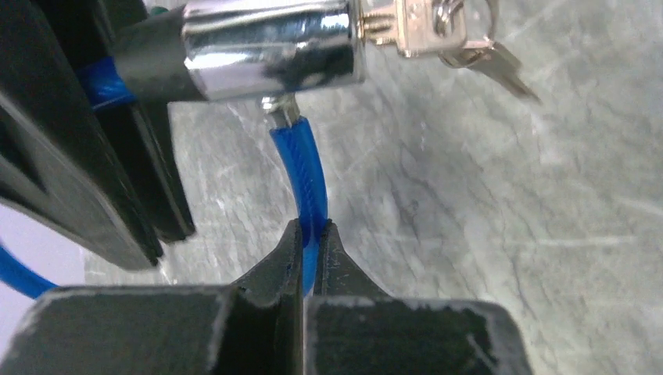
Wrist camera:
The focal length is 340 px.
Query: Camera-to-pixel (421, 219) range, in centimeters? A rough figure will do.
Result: 17 cm, roughly.
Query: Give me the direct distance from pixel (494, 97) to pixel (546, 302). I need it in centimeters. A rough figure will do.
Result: It comes to 9 cm.
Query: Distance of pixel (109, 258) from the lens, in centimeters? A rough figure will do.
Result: Maybe 10 cm.
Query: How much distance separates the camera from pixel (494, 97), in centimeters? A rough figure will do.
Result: Around 15 cm.
